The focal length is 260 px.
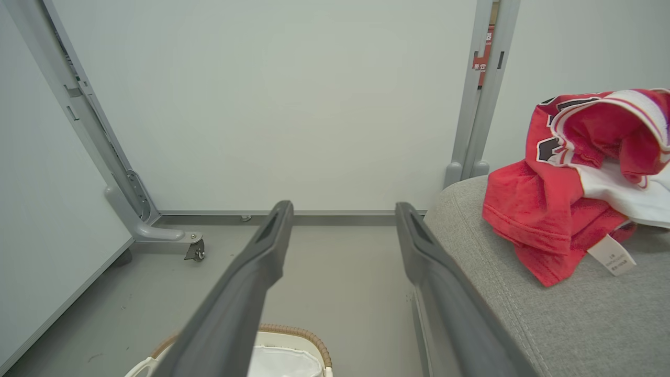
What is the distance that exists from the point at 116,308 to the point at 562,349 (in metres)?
0.920

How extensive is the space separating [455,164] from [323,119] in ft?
1.197

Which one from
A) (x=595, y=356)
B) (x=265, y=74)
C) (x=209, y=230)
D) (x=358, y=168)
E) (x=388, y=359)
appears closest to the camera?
(x=595, y=356)

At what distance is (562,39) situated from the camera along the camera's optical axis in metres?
0.500

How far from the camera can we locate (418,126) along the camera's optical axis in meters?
0.639

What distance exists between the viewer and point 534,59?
52.9 centimetres

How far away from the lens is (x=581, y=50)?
1.658 feet

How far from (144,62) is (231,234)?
543mm

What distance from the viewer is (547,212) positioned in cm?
21.8

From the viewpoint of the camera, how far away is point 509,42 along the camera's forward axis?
0.518 metres

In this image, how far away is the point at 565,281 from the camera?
0.231 meters

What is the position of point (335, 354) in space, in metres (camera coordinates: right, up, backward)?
(-0.001, -0.306, -0.532)

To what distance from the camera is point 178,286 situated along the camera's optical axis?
713 millimetres

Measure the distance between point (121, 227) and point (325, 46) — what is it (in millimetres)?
754

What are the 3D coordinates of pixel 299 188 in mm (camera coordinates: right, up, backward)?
(-111, 60, -777)

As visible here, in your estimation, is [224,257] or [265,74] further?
[224,257]

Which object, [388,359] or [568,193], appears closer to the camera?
[568,193]

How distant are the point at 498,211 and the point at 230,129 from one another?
2.172 feet

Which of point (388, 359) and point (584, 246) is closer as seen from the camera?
point (584, 246)

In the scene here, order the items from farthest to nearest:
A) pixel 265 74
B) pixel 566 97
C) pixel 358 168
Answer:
pixel 358 168
pixel 265 74
pixel 566 97

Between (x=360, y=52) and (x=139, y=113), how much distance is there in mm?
621

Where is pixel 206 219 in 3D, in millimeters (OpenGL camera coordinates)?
(-496, -43, -971)

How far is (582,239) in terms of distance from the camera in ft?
0.759
